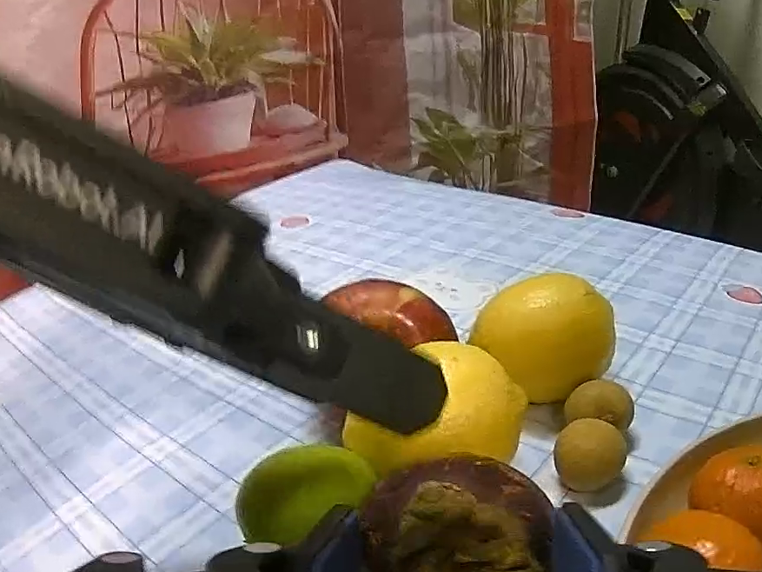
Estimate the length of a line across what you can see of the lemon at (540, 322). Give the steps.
Actual span ~ 5.2 cm
Opposite edges: (505, 288), (596, 378)
Span in the image = sqrt((596 - 505)**2 + (378 - 288)**2) = 128 px
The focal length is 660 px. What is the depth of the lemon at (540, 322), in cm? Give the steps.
Depth = focal length * actual span / span in the image = 660 * 5.2 / 128 = 26.8 cm
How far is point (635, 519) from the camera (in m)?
0.186
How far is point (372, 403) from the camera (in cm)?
12.6
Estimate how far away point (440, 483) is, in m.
0.128
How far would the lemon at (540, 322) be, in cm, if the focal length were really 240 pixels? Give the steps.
Depth = focal length * actual span / span in the image = 240 * 5.2 / 128 = 9.8 cm
